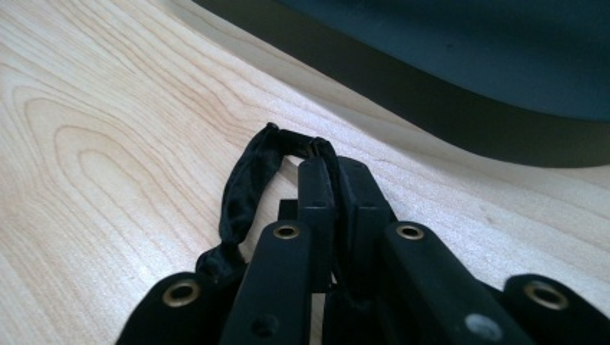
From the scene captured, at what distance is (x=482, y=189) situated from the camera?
11.3 centimetres

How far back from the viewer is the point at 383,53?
0.350ft

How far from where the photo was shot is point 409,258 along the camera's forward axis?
6.2 centimetres

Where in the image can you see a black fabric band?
[248, 190]

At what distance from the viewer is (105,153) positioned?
0.451ft

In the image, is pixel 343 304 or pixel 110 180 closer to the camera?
pixel 343 304

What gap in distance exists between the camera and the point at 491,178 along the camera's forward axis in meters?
0.114

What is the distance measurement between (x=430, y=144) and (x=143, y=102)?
0.131 meters

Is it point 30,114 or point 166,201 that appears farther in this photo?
point 30,114

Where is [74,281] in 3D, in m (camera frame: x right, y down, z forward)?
(-0.085, 0.040, 0.114)

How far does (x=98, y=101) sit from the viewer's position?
5.96 inches

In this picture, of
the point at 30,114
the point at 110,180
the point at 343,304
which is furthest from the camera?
the point at 30,114

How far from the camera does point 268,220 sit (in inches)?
3.86

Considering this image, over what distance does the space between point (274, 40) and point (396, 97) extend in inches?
2.61

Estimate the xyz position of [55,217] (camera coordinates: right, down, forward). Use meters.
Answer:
(-0.101, 0.019, 0.126)

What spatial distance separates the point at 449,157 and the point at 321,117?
0.176 ft

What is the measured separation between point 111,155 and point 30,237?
0.141ft

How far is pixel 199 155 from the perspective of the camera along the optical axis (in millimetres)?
132
